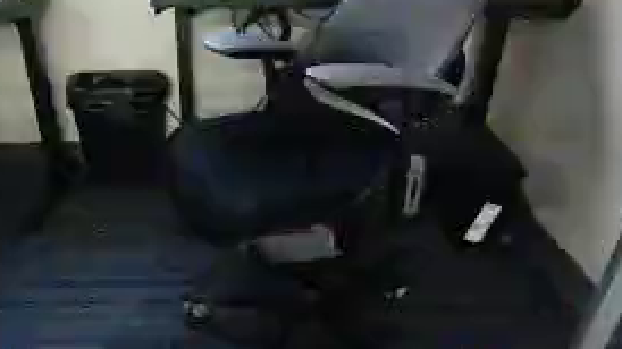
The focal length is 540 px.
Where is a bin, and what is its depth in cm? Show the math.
Pixel: (116, 114)
Edge pixels: (118, 71), (118, 180)
Size in the image = 180 - 71 = 109 px
Actual size ≈ 42.3 cm
Depth = focal length * actual size / size in the image = 540 * 42.3 / 109 = 209.6 cm
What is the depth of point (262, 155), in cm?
113.1
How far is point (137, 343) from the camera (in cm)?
142.7
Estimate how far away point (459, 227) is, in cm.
187.3
